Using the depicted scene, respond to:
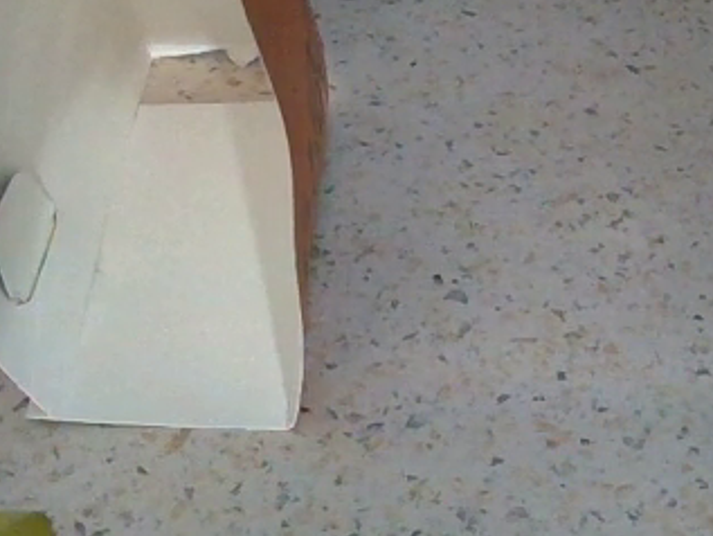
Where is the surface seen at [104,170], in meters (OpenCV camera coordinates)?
(-0.063, -0.025, 0.234)

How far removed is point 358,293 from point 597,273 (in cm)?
6.0

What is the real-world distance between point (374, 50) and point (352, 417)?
129mm

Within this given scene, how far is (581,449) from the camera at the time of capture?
18.6cm

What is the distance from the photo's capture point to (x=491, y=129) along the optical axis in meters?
0.251

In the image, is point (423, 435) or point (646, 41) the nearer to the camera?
point (423, 435)

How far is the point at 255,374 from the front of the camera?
202 millimetres

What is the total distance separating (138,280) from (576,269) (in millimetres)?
107

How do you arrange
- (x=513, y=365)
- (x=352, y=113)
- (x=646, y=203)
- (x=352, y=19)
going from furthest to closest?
(x=352, y=19) → (x=352, y=113) → (x=646, y=203) → (x=513, y=365)

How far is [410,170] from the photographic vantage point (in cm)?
24.1

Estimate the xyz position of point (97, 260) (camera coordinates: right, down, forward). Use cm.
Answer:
(-6.2, -0.2, 22.4)

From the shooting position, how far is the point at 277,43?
17.2 cm

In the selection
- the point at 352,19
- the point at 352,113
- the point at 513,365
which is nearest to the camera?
the point at 513,365

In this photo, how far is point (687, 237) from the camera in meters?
0.223

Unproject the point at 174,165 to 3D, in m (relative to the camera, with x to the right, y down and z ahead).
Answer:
(-0.048, -0.028, 0.244)

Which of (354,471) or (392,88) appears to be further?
(392,88)

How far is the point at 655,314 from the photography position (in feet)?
0.681

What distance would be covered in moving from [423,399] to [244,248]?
6.2cm

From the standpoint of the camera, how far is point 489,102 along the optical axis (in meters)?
0.258

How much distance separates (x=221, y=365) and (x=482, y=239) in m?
0.072

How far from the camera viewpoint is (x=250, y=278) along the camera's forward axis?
21.9cm

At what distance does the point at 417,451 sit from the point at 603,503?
4.0 cm

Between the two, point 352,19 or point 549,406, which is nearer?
point 549,406
